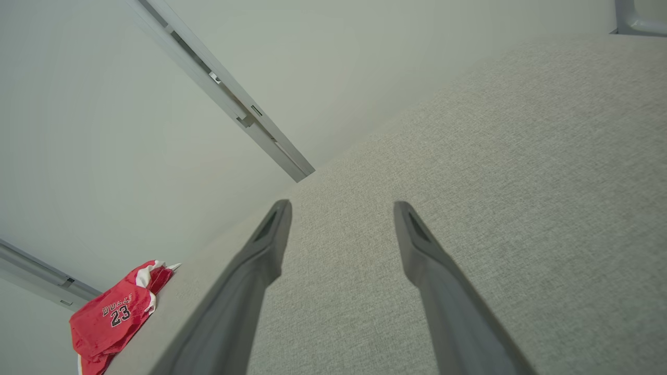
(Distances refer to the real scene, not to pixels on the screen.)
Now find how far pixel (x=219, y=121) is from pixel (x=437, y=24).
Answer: approx 62.3 cm
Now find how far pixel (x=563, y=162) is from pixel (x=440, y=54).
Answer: approx 58.3 cm
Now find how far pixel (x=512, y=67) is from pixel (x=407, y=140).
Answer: approx 16.5 cm
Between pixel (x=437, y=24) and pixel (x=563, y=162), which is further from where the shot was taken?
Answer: pixel (x=437, y=24)
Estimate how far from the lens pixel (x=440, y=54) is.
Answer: Its depth is about 66.6 cm.
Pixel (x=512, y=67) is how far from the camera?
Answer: Somewhere near 32.7 cm.
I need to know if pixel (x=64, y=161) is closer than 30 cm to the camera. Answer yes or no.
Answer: No
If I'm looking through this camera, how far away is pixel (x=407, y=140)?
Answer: Roughly 34.4 cm from the viewpoint.
